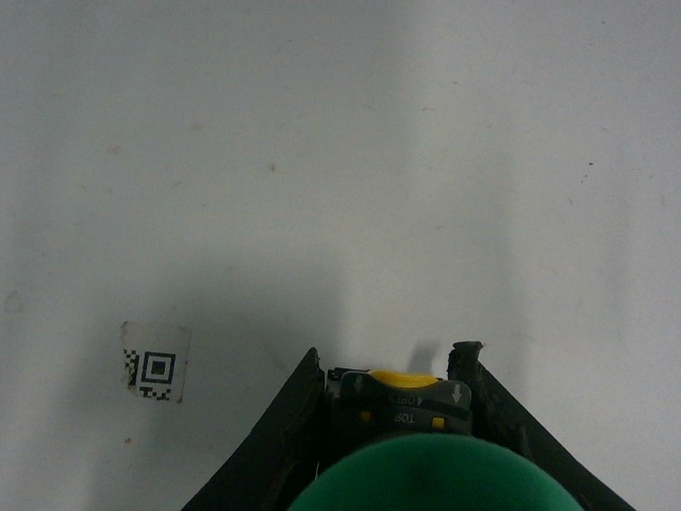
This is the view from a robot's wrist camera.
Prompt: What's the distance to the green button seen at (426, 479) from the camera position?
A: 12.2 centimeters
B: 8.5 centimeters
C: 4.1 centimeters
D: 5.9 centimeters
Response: D: 5.9 centimeters

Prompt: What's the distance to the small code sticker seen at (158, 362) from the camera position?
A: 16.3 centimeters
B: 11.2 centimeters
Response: B: 11.2 centimeters

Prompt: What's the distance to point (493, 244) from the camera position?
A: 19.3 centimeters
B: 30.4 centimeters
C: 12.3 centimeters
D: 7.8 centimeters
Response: C: 12.3 centimeters

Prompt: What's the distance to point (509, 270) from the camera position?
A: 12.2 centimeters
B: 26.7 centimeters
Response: A: 12.2 centimeters

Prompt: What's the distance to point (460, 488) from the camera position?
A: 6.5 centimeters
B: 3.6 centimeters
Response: A: 6.5 centimeters

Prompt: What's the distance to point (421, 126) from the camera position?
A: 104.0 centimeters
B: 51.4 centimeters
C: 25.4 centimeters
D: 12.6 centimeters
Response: D: 12.6 centimeters

